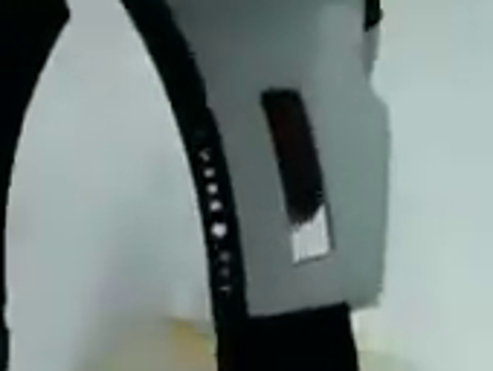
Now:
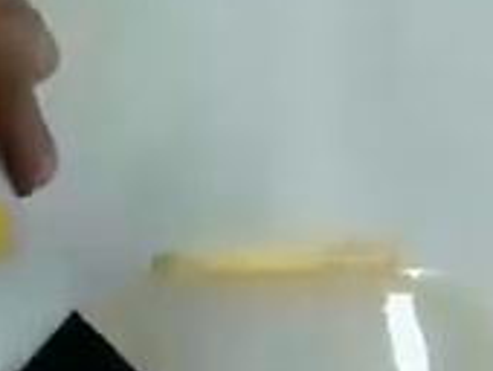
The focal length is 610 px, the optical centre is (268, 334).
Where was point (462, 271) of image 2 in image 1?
[416, 354]
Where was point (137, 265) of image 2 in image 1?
[117, 311]
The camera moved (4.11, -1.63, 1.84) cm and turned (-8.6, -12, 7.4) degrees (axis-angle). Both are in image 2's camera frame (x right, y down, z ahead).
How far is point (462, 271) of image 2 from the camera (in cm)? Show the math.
Match in image 1: (416, 354)
Lens distortion: too large to triangulate
Depth ≈ 21.5 cm
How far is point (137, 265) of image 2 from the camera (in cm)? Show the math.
Match in image 1: (117, 311)
Lens distortion: small
Corrected for the turn = (117, 311) rotated by (8.6, 12, -7.4) degrees = (239, 231)
Parallax in x = 239 − 137 = 102 px
Pixels from centre = 239 − 268 = -29 px
Depth = (focal length × move right − pixels from centre × move ahead) / parallax = (610 × 4.11 − (-29) × 1.84) / 102 = (2507.1 − (-53.36)) / 102 = 2560.46 / 102 = 25.1 cm
